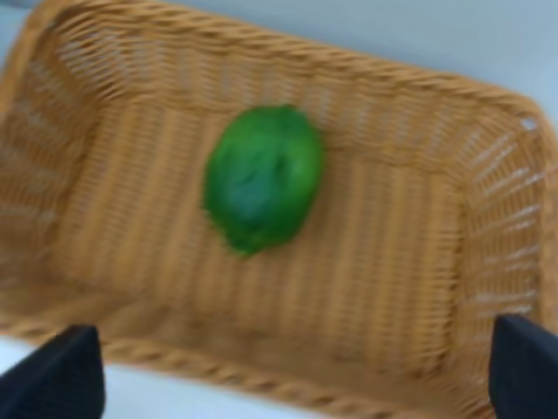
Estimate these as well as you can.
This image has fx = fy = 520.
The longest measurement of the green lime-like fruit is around 8.3 centimetres.
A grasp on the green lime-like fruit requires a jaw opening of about 5.7 centimetres.
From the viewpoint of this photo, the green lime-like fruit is 26.1 centimetres away.
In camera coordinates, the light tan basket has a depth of 29.8 centimetres.
